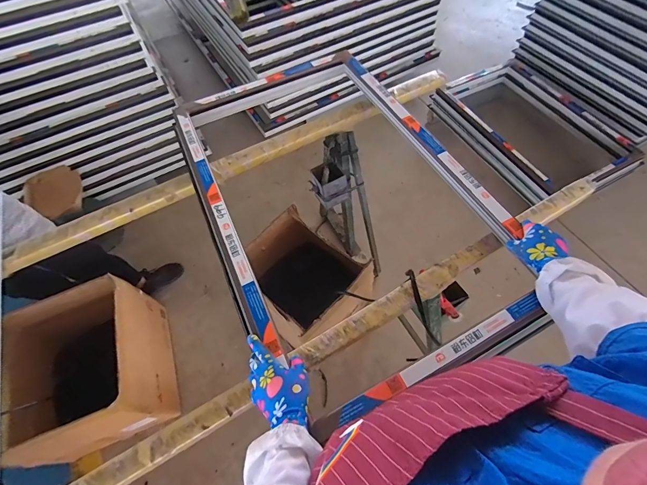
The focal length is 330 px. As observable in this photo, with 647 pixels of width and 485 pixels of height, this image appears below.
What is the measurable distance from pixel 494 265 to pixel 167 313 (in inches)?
64.39

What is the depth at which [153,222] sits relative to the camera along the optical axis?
1.692 meters

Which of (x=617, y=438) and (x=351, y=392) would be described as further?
(x=351, y=392)

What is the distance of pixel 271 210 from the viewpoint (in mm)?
2047

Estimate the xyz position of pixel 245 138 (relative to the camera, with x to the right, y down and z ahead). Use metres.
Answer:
(-0.513, -0.703, 2.219)

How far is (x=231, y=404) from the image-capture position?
62.5cm

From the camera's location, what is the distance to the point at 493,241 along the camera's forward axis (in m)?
0.722

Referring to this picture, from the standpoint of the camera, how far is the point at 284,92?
209.7 centimetres

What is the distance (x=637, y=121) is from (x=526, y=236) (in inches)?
84.22

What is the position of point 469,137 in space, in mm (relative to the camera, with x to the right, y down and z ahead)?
(908, -653, 1943)

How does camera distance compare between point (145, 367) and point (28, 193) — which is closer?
point (145, 367)

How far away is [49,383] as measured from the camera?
133.0 cm

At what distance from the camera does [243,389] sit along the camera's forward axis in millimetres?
638

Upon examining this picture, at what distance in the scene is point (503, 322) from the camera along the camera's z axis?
55.5 cm

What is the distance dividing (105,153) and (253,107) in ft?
2.959

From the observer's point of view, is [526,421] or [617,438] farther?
[526,421]

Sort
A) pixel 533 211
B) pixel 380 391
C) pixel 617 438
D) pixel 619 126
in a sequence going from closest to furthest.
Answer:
pixel 617 438
pixel 380 391
pixel 533 211
pixel 619 126

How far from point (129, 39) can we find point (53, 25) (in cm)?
25.7

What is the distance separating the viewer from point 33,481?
1.209 metres

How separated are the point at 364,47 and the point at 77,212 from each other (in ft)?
6.553

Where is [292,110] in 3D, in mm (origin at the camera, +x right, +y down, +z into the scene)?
(-192, -878, 2155)

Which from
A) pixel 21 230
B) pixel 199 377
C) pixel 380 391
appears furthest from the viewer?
pixel 199 377

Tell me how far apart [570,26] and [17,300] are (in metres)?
3.295
